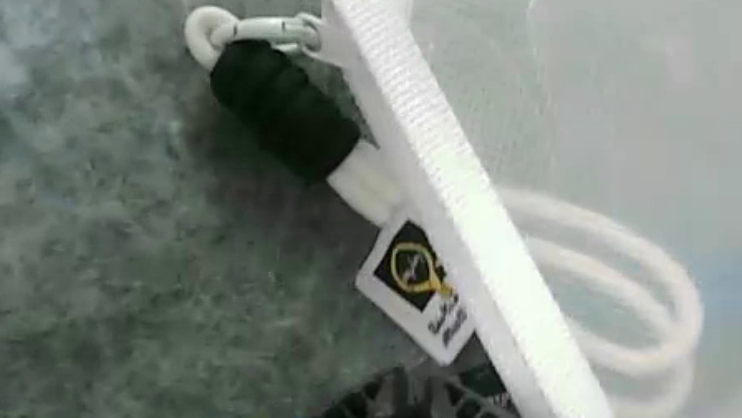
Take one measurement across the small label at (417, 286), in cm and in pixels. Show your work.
Real size ≈ 3.0 cm
Opposite edges: (376, 245), (468, 337)
Size in the image = sqrt((468 - 376)^2 + (337 - 245)^2) = 130 px
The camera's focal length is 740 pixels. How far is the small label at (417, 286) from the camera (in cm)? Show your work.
Depth = focal length * real size / size in the image = 740 * 3.0 / 130 = 17.1 cm
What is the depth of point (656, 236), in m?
0.172
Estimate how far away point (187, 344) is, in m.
0.162
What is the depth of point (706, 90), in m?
0.182
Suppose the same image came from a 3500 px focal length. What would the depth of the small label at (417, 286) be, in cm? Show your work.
Depth = focal length * real size / size in the image = 3500 * 3.0 / 130 = 80.8 cm
